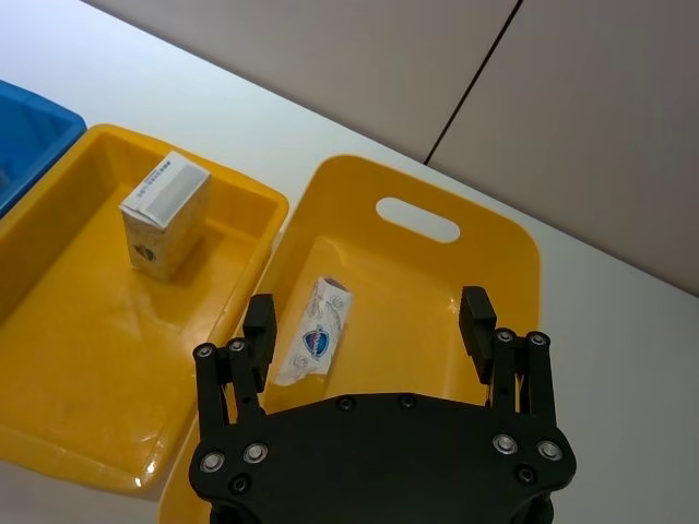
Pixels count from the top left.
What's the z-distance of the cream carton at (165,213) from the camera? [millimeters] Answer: Approximately 293 mm.
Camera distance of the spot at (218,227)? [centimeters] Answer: Approximately 40.5 cm.
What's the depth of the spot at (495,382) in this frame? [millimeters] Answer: Approximately 142 mm.
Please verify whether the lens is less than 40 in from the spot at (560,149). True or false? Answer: True.
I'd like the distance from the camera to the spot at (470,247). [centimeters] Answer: Approximately 39.0 cm.
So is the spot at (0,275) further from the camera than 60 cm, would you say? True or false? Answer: False.
